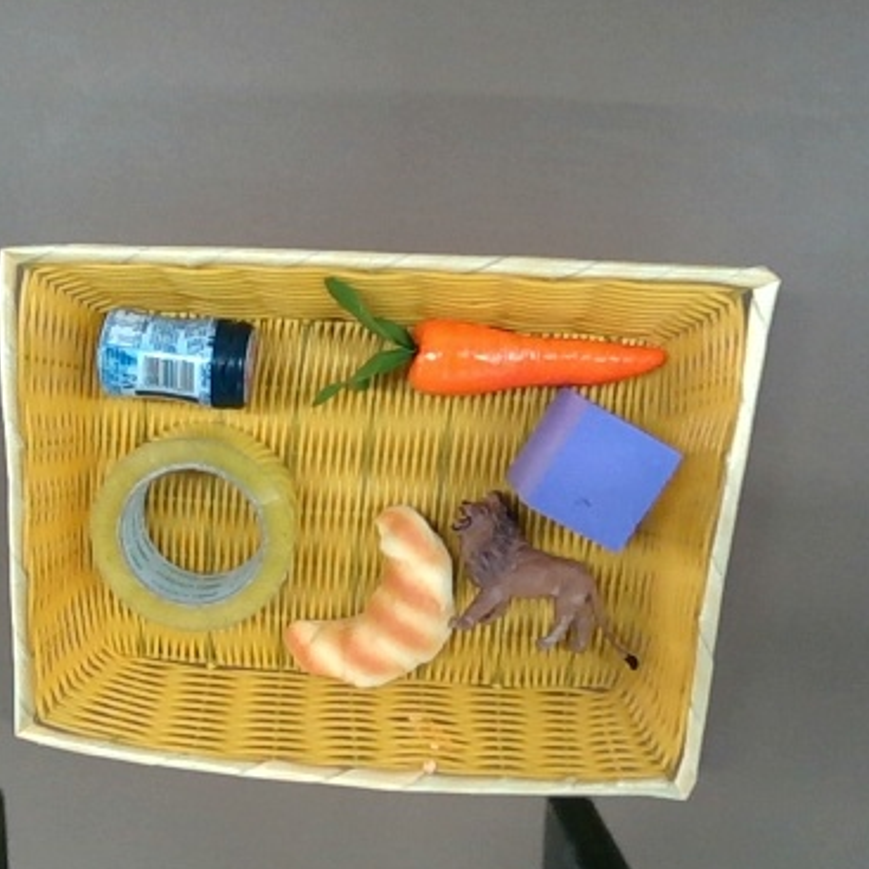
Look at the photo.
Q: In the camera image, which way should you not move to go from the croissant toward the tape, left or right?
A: Right
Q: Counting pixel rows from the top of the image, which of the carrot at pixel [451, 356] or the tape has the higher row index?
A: The tape
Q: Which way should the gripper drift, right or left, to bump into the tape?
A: Left
